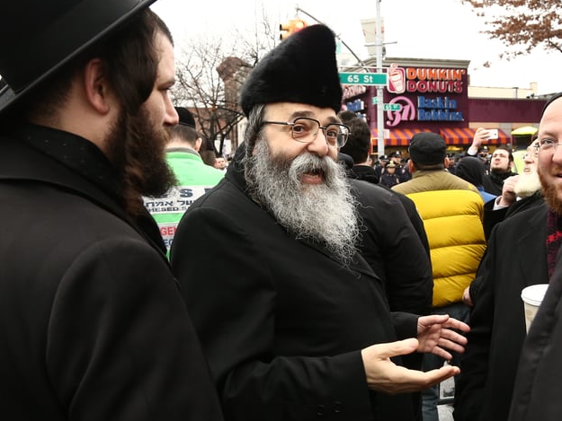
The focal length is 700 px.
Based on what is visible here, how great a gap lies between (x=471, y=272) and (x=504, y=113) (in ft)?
135

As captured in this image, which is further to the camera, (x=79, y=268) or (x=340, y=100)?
(x=340, y=100)

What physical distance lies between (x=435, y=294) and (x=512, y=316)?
265 centimetres

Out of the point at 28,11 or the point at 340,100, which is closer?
the point at 28,11

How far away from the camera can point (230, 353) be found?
2258 mm

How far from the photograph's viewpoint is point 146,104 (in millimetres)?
1643

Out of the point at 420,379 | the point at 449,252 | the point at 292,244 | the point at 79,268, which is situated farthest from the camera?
the point at 449,252

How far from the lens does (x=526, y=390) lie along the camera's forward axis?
122 cm

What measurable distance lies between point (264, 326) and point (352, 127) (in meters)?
3.28

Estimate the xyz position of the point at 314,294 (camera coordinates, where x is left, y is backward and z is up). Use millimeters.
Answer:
(-116, -2422, -292)

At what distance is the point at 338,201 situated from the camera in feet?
8.98

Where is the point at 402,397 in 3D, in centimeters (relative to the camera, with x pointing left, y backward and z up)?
(-45, -259, -70)

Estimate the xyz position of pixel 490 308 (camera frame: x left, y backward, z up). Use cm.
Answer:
(-91, -300, -43)

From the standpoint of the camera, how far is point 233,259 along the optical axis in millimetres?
2347

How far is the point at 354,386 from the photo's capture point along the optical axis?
2.17 m

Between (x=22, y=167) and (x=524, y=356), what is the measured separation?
1052 millimetres

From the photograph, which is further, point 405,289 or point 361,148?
point 361,148

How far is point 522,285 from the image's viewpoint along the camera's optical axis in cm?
274

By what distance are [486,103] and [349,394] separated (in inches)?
1731

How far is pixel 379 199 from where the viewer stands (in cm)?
341

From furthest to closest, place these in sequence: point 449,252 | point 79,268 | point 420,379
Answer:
point 449,252 > point 420,379 > point 79,268

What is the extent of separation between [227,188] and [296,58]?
59 centimetres

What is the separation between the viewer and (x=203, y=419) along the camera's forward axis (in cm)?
139
